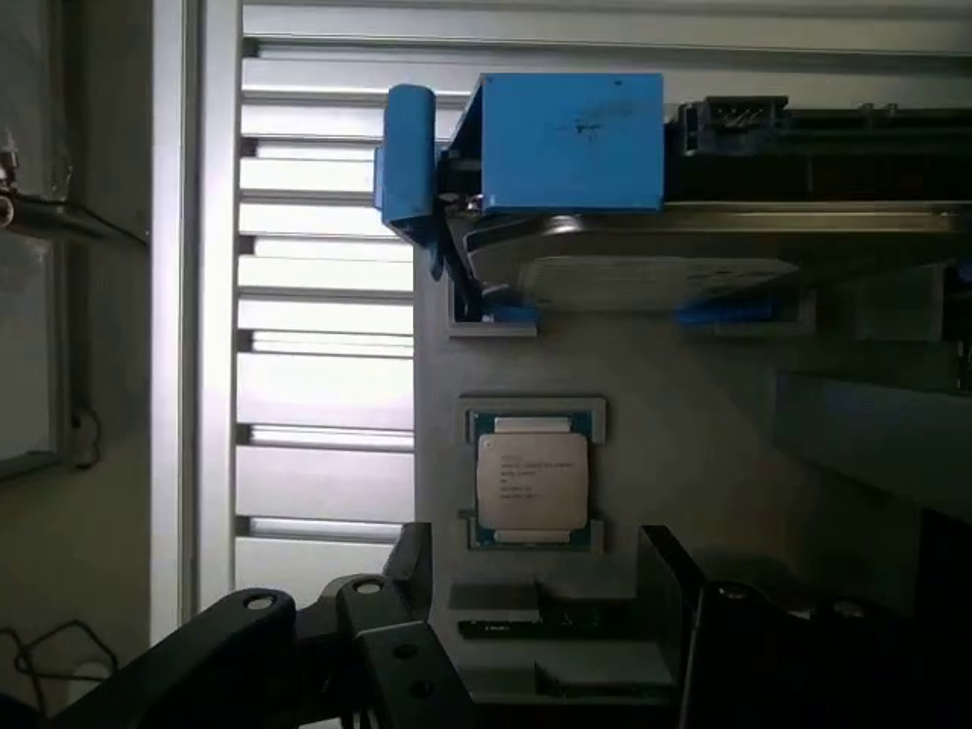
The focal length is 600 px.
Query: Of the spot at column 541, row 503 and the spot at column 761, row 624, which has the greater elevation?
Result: spot at column 761, row 624
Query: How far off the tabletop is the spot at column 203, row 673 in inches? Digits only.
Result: 6.7
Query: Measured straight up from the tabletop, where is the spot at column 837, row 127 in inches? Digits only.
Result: 5.8
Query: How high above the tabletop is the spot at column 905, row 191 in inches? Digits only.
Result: 5.8
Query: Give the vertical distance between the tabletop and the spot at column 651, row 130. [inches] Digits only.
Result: 6.1
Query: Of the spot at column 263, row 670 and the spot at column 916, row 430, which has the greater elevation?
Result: spot at column 263, row 670
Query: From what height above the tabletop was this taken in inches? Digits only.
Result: 9.5
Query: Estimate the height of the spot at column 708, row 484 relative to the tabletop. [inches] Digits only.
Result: 0.0
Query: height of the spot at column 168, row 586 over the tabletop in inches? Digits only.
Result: 0.0
